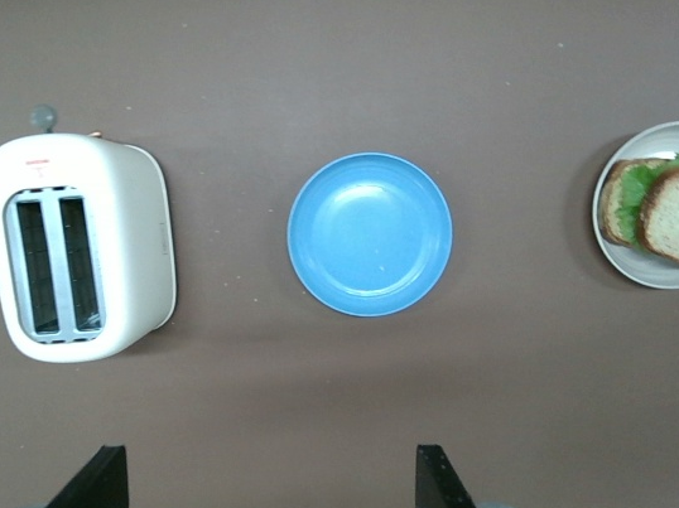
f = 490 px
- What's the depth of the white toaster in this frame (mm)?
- 490 millimeters.
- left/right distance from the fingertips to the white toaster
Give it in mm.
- 214 millimeters left.
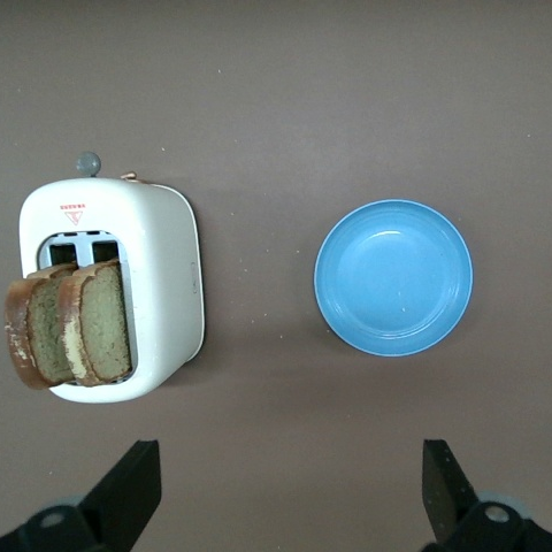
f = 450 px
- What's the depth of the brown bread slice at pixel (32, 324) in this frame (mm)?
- 370 millimeters.
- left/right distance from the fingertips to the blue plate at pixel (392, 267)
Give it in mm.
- 101 millimeters right.
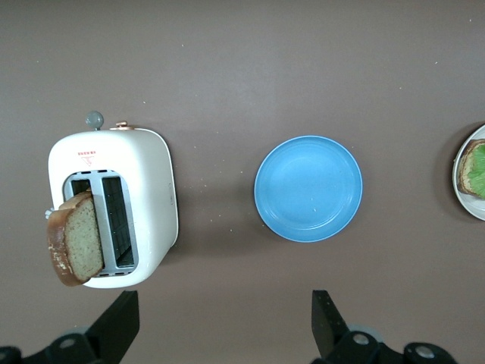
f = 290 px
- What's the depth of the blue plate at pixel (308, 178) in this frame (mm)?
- 549 millimeters.
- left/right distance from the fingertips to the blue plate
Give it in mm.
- 129 millimeters right.
